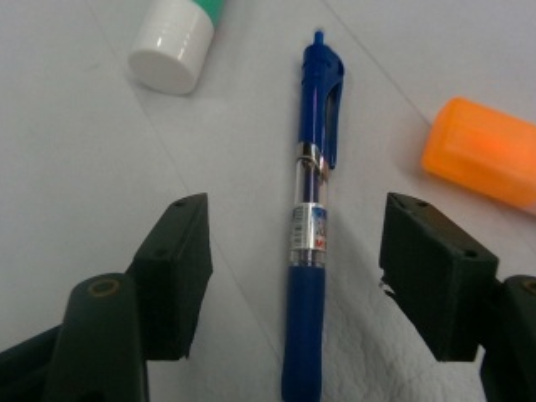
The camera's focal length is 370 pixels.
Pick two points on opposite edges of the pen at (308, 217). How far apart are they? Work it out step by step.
Real size: about 1.1 cm
Endpoints: (291, 216), (325, 218)
Size in pixels = sqrt((325 - 291)^2 + (218 - 216)^2) = 34 px
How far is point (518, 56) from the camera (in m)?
0.148
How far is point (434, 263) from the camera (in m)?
0.074
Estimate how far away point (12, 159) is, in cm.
13.9
